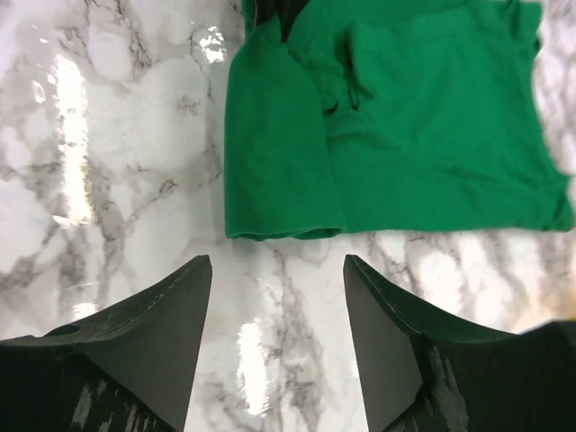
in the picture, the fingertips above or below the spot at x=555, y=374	above
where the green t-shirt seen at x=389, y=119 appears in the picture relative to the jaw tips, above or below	above
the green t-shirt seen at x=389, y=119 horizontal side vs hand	right
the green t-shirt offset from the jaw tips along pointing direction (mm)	161
